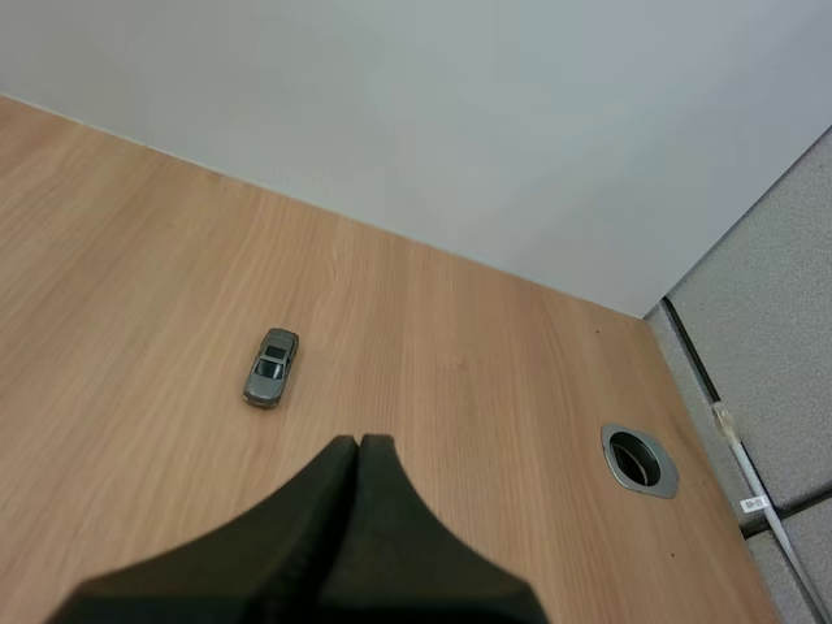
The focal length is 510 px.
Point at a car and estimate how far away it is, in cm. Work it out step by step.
Pixel: (267, 380)
Endpoints: (254, 361), (288, 374)
Size in pixels = √((288 − 254)² + (374 − 361)²) = 36 px
True size ≈ 2.6 cm
Distance = focal length × true size / size in pixels = 510 × 2.6 / 36 = 36.8 cm
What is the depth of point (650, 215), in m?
0.55
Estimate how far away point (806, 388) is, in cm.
44.6
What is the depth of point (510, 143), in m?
0.50
